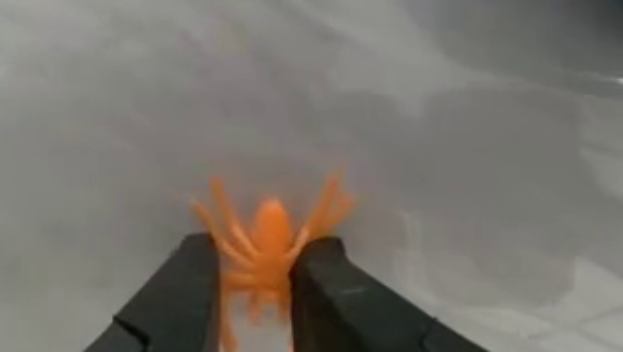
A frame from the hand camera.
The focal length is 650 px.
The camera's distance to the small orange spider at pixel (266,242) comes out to 11.1 cm.
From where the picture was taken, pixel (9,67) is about 10.2 cm away.
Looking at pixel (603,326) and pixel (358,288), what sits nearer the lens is pixel (358,288).
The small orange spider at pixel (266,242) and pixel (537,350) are 5.4 cm apart.
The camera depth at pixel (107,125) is 10.6 cm.
